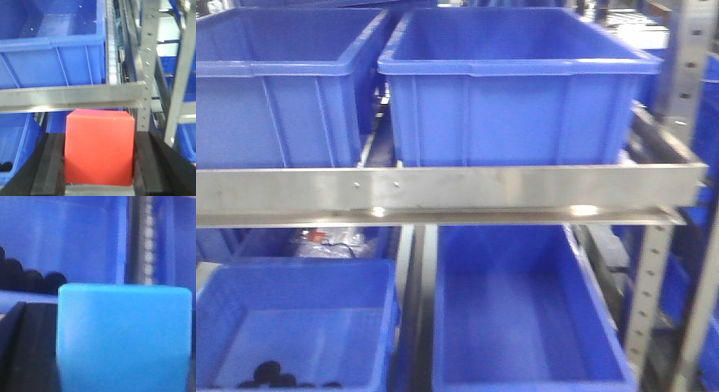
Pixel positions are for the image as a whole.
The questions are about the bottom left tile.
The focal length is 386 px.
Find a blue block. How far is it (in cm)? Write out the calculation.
Location: (124, 356)
Endpoints: (56, 354), (189, 355)
Apparent size = sqrt((189 - 56)^2 + (355 - 354)^2) = 133 px
Real size: about 3.4 cm
Distance from the camera = focal length * real size / apparent size = 386 * 3.4 / 133 = 9.9 cm
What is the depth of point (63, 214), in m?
1.003
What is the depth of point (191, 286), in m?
0.986
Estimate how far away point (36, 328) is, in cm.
10.3
